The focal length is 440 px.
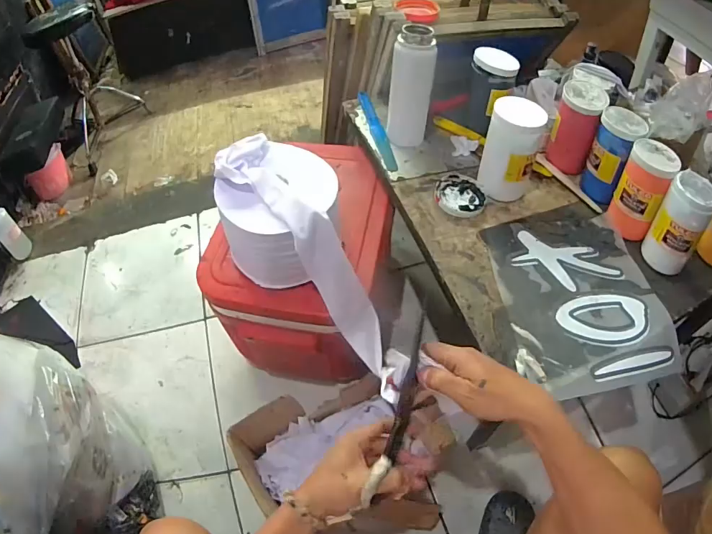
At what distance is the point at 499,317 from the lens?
0.626 metres

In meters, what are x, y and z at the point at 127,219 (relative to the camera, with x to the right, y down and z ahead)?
(-0.748, -0.143, 1.302)

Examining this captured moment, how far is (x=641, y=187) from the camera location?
62.4 cm

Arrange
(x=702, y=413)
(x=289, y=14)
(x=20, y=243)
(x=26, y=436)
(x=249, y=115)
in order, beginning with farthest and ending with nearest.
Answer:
(x=289, y=14)
(x=249, y=115)
(x=20, y=243)
(x=702, y=413)
(x=26, y=436)

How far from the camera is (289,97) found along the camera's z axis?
1.745 m

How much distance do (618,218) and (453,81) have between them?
0.443 metres

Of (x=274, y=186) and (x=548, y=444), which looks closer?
(x=548, y=444)

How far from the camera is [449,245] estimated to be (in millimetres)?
711

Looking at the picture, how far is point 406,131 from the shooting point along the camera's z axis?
2.729 ft

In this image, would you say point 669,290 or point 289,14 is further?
point 289,14

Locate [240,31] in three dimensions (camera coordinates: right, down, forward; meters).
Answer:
(-0.571, -1.132, 1.876)

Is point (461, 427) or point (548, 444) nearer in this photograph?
point (548, 444)

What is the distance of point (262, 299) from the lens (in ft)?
2.475

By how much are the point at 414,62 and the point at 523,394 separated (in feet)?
1.964

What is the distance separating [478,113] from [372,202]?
0.284 m

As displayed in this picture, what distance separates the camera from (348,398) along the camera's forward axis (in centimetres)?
83.1

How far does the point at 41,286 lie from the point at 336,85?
111.9 centimetres

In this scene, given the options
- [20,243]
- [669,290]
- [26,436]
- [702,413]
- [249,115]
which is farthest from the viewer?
[249,115]

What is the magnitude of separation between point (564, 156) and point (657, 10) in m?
0.496

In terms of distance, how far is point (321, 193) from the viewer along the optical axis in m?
0.674

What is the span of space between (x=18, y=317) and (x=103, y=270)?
348 millimetres

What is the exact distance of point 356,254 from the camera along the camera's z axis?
0.792m

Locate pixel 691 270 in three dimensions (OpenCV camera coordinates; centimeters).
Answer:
(62.2, 1.8, 65.0)
